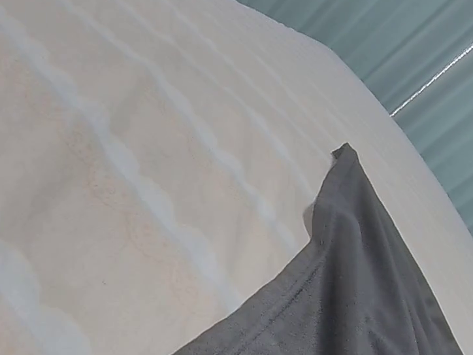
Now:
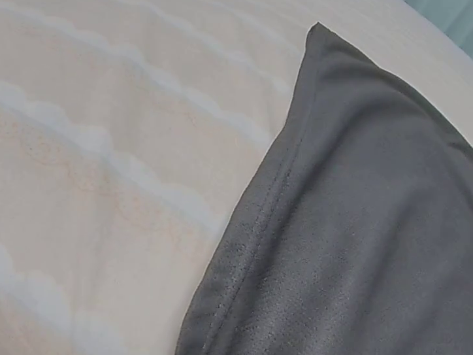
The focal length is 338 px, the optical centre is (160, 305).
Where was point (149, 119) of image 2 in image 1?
[69, 206]
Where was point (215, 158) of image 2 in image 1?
[134, 287]
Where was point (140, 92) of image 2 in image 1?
[78, 164]
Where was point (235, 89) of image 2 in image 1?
[205, 199]
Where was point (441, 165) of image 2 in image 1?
[416, 349]
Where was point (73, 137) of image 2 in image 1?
out of view
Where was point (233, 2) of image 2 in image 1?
[251, 98]
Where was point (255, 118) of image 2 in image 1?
[214, 243]
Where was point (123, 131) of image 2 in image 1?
[24, 211]
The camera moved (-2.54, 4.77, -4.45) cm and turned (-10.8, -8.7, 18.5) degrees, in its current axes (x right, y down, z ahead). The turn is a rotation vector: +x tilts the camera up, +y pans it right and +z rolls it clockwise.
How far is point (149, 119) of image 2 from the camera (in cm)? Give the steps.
Match in image 1: (69, 206)
Lens distortion: too large to triangulate
Depth ≈ 16.8 cm
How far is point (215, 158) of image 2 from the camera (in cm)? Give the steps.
Match in image 1: (134, 287)
Lens distortion: too large to triangulate
Depth ≈ 16.8 cm
